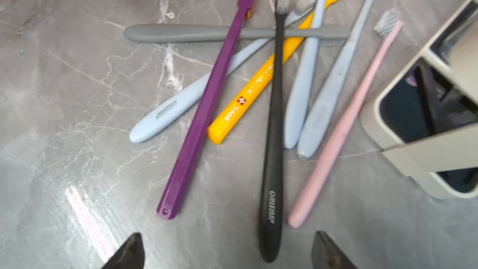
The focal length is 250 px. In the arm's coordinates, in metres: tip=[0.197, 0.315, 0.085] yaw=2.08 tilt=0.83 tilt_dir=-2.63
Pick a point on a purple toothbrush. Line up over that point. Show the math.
Purple toothbrush: at (181, 176)
Spot straight below the gripper: (230, 228)
Gap right in the picture: about -0.033 m
Gap up in the picture: about 0.030 m
Picture right, in the arm's axes = (cos(yaw), sin(yaw)) = (cos(2.08), sin(2.08)) = (-0.487, 0.873)
Picture up, in the arm's axes = (-sin(yaw), cos(yaw)) = (-0.873, -0.487)
Move = gap right * picture right + gap up * picture up = -0.033 * (-0.487, 0.873) + 0.030 * (-0.873, -0.487) = (-0.010, -0.043) m
Goal = tip + move = (0.197, 0.315) + (-0.010, -0.043) = (0.187, 0.272) m
Length of the move = sqrt((-0.010)^2 + (-0.043)^2) = 0.044 m
Already lined up (within 0.02 m)? 0.044 >= 0.02, so no
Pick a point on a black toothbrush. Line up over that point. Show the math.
Black toothbrush: at (272, 186)
Spot straight below the gripper: (230, 228)
Gap right in the picture: about 0.028 m
Gap up in the picture: about 0.024 m
Picture right, in the arm's axes = (cos(yaw), sin(yaw)) = (cos(2.08), sin(2.08)) = (-0.487, 0.873)
Picture up, in the arm's axes = (-sin(yaw), cos(yaw)) = (-0.873, -0.487)
Move = gap right * picture right + gap up * picture up = 0.028 * (-0.487, 0.873) + 0.024 * (-0.873, -0.487) = (-0.035, 0.013) m
Goal = tip + move = (0.197, 0.315) + (-0.035, 0.013) = (0.162, 0.328) m
Length of the move = sqrt((-0.035)^2 + 0.013^2) = 0.037 m
Already lined up (within 0.02 m)? 0.037 >= 0.02, so no
